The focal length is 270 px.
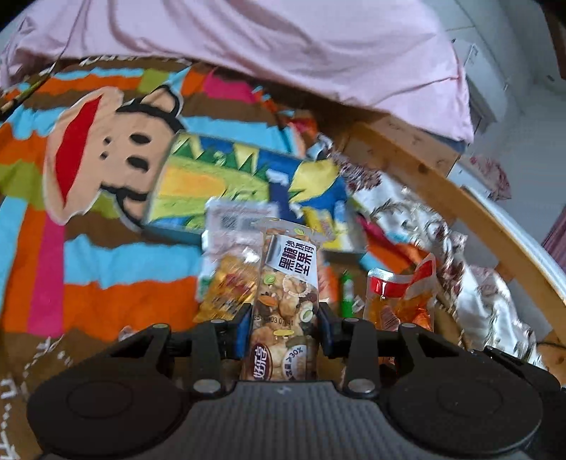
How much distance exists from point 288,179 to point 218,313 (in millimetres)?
349

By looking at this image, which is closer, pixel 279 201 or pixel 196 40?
pixel 279 201

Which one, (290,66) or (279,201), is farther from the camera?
(290,66)

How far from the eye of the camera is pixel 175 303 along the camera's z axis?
265 millimetres

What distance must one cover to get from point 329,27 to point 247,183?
50.6 cm

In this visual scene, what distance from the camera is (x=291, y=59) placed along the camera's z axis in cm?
59.6

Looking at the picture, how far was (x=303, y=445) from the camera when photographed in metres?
0.039

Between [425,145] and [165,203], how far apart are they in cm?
61.6

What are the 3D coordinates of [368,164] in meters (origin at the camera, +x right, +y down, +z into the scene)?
(0.252, -0.194, 0.732)

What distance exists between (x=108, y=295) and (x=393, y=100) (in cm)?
81.6

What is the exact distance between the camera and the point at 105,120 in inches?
14.71

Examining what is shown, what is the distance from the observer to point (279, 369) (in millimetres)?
102

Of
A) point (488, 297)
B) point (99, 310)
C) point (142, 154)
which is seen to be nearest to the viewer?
point (99, 310)

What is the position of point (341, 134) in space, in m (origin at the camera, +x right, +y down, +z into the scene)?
(0.192, -0.318, 0.816)

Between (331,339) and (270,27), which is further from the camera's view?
(270,27)

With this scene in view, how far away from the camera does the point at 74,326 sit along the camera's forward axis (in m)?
0.174

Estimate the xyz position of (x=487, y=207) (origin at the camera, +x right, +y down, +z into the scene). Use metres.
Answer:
(0.438, -0.057, 0.440)

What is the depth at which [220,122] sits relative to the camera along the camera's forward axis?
527mm

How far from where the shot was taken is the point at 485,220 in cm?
41.9

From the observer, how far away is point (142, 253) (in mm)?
302

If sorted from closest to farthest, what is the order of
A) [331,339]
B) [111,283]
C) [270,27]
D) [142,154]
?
1. [331,339]
2. [111,283]
3. [142,154]
4. [270,27]

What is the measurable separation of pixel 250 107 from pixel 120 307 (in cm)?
51.3

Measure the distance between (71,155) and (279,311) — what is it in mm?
437
